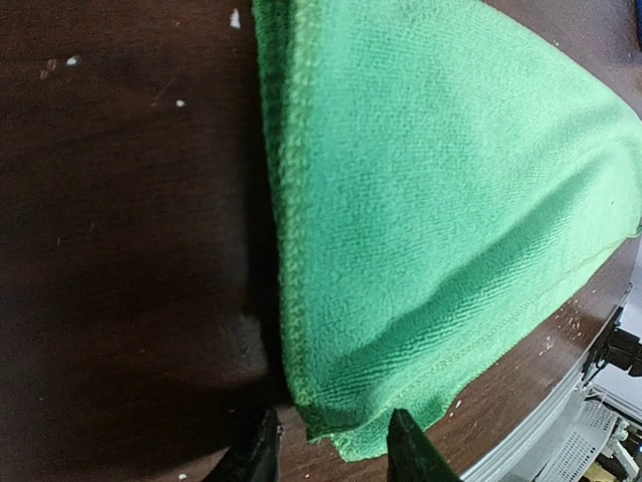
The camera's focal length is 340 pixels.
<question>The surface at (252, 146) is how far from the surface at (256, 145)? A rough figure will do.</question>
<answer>1 millimetre</answer>
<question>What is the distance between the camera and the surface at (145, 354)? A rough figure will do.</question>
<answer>69 millimetres</answer>
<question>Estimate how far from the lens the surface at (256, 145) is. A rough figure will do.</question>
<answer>69 millimetres</answer>
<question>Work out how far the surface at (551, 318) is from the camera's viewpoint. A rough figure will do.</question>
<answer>210 millimetres</answer>
